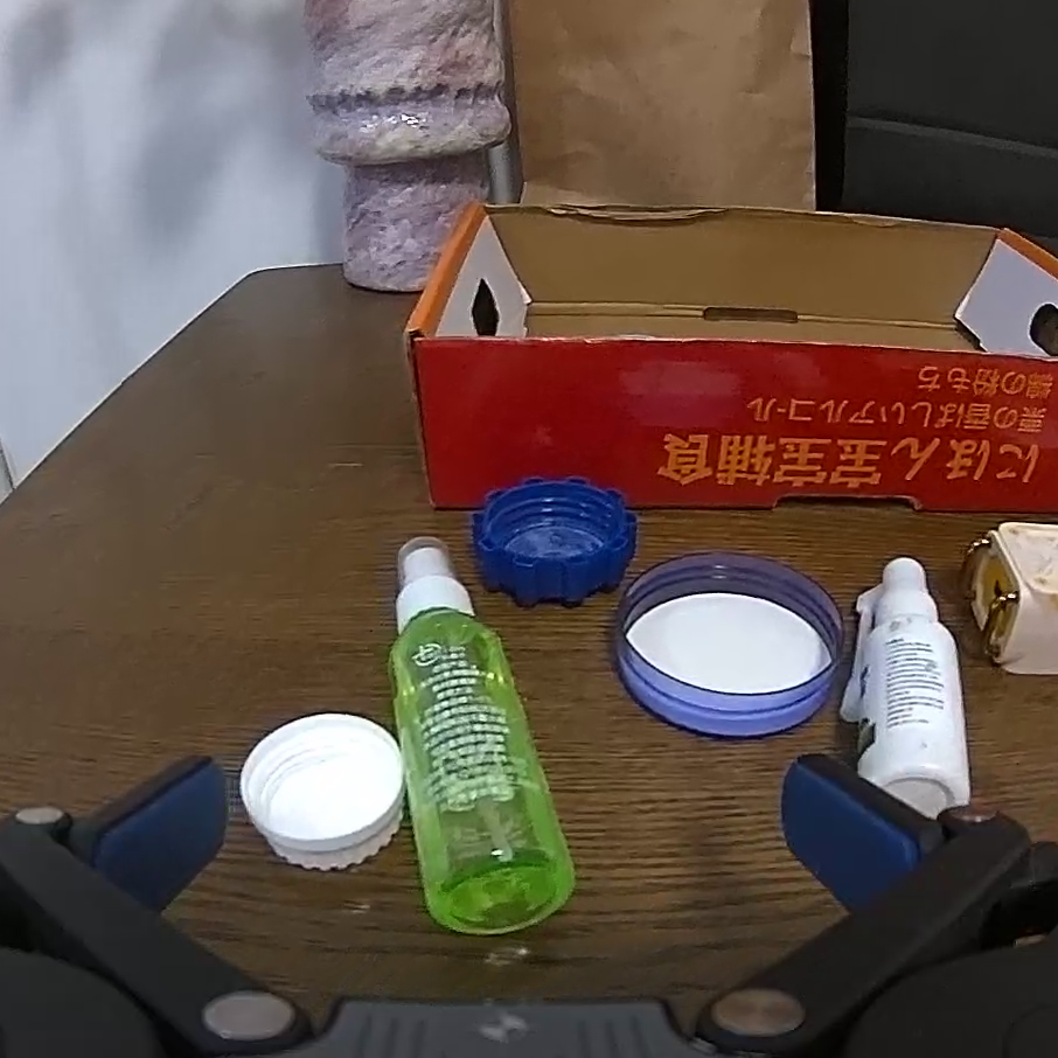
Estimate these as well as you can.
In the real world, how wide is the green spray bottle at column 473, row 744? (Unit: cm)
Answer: I'd say 3.1 centimetres.
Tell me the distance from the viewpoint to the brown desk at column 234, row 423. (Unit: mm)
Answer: 417 millimetres, roughly.
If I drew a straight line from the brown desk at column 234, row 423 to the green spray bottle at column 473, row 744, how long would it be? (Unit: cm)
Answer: About 27.8 centimetres.
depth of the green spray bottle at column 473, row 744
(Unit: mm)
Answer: Approximately 194 millimetres.
